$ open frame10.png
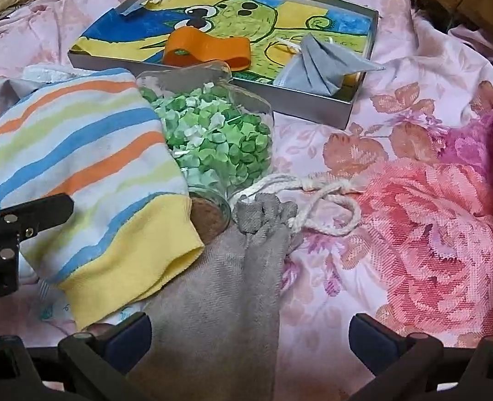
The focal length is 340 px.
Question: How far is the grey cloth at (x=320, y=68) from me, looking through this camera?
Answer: 31.6cm

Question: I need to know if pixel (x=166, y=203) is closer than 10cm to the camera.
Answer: no

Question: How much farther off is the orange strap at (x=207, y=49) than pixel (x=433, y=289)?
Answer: 15.6cm

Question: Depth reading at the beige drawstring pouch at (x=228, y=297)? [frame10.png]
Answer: 17.5cm

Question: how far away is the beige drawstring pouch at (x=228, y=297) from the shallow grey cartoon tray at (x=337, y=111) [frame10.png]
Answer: 20.6cm

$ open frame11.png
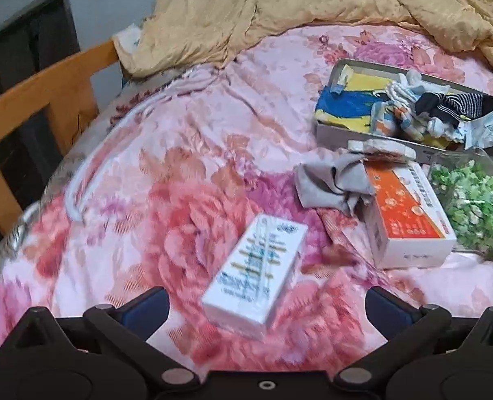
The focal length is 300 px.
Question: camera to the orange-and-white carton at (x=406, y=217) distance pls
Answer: 26.2cm

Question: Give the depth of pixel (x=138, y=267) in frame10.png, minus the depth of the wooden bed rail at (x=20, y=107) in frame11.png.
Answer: -17.4cm

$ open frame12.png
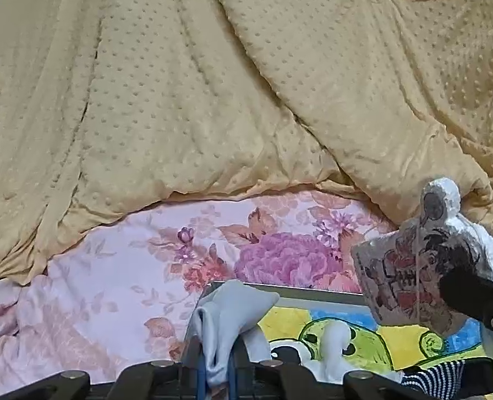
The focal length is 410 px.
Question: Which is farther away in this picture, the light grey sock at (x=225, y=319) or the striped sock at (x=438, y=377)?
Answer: the striped sock

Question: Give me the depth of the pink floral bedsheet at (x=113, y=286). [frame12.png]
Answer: 46.2cm

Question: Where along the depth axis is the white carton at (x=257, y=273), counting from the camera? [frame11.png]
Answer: 23.9cm

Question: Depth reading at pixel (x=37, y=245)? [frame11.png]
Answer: 21.9cm

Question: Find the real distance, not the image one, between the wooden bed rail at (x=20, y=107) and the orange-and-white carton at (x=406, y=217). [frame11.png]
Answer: 52.4cm

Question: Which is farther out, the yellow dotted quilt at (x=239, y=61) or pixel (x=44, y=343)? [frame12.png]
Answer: the yellow dotted quilt at (x=239, y=61)

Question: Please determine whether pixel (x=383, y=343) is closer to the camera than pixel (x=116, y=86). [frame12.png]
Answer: yes

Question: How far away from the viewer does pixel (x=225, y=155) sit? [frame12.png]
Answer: 54.8cm

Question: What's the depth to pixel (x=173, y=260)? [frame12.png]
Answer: 49.5cm

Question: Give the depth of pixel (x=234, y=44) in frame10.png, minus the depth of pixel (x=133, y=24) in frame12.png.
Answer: -26.6cm

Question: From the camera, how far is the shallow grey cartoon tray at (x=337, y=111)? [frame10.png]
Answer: 30.0cm

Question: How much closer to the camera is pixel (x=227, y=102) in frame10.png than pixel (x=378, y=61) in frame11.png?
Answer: 27.3cm

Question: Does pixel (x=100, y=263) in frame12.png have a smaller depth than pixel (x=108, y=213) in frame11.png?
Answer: no

